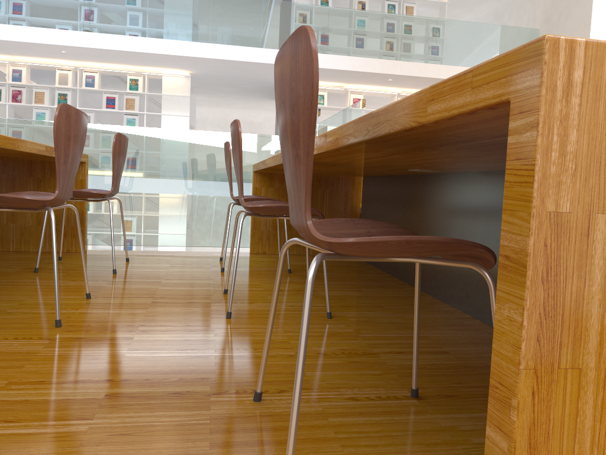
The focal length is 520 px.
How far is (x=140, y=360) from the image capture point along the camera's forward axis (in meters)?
1.36

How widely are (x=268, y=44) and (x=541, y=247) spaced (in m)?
8.21

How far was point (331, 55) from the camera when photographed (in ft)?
26.9

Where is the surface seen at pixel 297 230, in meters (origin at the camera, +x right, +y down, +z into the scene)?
(-0.01, 0.01, 0.95)

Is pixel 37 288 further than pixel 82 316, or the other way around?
pixel 37 288

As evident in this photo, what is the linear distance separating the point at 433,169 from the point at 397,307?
573 mm

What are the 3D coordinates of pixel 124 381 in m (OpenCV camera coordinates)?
(-0.41, 0.36, 1.21)

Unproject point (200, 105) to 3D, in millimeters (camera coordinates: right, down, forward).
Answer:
(-2490, -2967, 12802)

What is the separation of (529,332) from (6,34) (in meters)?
8.66

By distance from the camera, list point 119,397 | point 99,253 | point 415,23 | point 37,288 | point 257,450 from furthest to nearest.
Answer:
point 415,23
point 99,253
point 37,288
point 119,397
point 257,450

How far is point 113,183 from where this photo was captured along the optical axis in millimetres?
2651

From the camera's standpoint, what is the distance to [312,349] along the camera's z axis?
1.52 m

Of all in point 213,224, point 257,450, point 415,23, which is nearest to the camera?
point 257,450

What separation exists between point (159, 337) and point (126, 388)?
15.5 inches

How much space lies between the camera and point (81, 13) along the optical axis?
7.63 meters

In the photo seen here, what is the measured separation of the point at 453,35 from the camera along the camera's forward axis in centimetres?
863

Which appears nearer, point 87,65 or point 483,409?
point 483,409

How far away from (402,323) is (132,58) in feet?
24.9

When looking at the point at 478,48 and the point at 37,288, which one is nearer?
the point at 37,288

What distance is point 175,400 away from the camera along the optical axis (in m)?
1.12

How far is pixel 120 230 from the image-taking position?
134 inches

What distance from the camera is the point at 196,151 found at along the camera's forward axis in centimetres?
348

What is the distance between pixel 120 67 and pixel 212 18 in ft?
6.53
